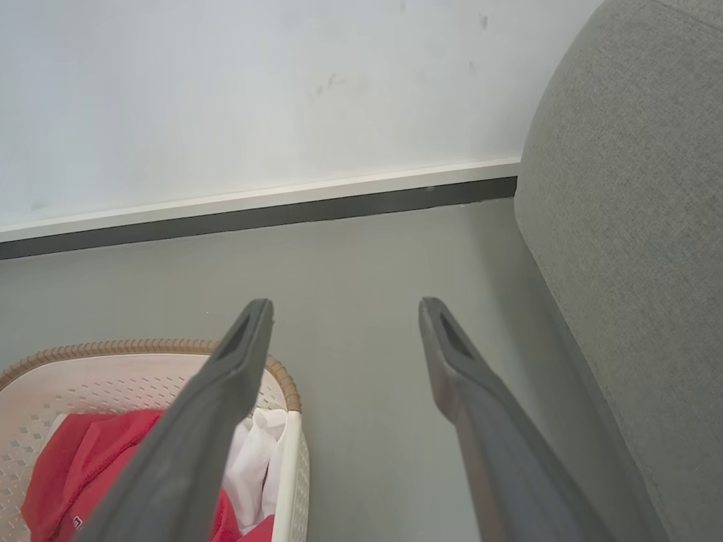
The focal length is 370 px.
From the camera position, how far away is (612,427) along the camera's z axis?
11.26 inches

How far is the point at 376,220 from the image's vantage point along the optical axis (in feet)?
1.983

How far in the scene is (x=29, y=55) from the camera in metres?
0.432

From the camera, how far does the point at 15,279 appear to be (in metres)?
0.618

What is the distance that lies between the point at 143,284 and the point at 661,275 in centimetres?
62.8

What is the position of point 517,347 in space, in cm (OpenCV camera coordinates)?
(18.4, 8.9, 43.0)

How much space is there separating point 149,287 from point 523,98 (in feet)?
1.941

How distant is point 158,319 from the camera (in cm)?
52.5

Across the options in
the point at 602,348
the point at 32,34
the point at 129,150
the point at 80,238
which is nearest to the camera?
the point at 602,348

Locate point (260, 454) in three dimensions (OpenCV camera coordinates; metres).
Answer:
(-0.092, 0.167, 0.326)

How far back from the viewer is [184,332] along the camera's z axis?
50.5 centimetres

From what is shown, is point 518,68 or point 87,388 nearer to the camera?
point 87,388

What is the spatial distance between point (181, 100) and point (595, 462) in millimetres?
619

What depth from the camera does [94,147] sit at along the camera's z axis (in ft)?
1.701

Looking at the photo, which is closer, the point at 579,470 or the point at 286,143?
the point at 579,470

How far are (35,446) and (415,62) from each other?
0.578 meters

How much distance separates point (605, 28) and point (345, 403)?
1.321 ft

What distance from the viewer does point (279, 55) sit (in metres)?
0.445

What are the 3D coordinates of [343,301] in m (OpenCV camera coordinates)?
(-0.024, 0.041, 0.508)

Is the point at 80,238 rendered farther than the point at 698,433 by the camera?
Yes

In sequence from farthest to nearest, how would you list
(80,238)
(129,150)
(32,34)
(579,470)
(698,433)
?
(80,238) → (129,150) → (32,34) → (579,470) → (698,433)

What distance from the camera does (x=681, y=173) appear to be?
0.650 feet

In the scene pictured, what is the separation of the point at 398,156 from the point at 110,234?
495 millimetres
